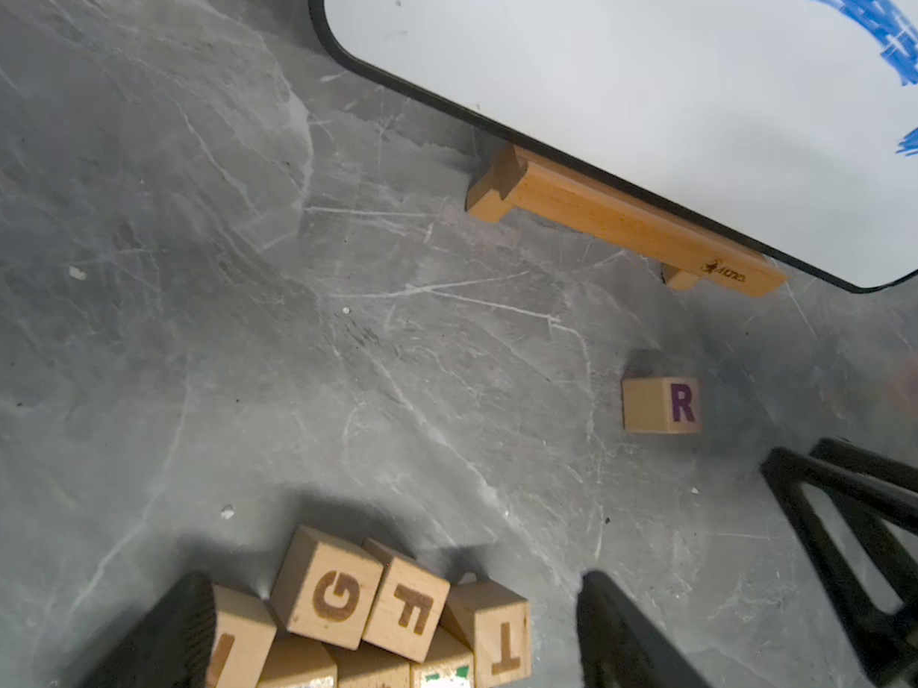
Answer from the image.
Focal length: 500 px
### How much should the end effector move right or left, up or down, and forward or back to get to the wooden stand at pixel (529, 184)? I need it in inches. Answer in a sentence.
Head 2.1 in right, 1.4 in up and 6.2 in forward.

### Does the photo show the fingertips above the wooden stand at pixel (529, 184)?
No.

